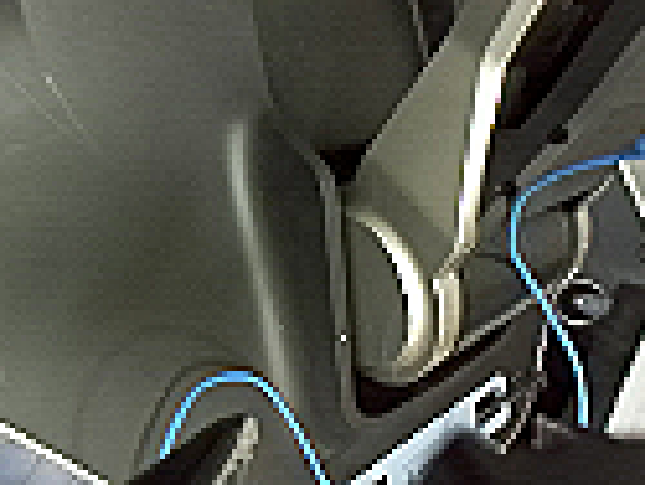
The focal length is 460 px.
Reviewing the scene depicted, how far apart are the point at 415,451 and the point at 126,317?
26.7cm

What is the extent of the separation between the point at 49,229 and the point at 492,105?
212 mm

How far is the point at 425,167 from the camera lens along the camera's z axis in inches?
9.20

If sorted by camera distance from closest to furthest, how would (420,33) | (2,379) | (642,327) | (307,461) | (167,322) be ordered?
(2,379), (167,322), (307,461), (420,33), (642,327)

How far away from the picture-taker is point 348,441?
0.325 meters

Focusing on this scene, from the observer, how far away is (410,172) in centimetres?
24.0

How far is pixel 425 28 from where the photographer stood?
1.306ft

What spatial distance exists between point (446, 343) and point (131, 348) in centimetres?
16.9

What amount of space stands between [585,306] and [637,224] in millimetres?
580

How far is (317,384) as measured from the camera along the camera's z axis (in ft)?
0.970

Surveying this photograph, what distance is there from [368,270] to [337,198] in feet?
0.145

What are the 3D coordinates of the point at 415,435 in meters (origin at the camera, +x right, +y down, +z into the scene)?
(0.077, 0.160, 0.381)

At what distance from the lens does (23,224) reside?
0.671 feet

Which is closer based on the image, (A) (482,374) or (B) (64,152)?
(B) (64,152)

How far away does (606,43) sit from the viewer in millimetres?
198

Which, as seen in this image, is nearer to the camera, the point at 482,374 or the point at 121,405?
the point at 121,405

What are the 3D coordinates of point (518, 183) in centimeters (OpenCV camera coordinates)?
(9.4, -2.8, 22.7)

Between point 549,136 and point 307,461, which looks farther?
point 307,461

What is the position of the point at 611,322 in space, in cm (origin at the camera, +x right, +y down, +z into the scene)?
(70.6, 19.7, 115.1)

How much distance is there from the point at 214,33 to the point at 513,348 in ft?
1.296

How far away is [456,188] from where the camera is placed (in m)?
0.224

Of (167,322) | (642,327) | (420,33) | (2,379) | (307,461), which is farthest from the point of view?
(642,327)

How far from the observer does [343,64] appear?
0.352 metres
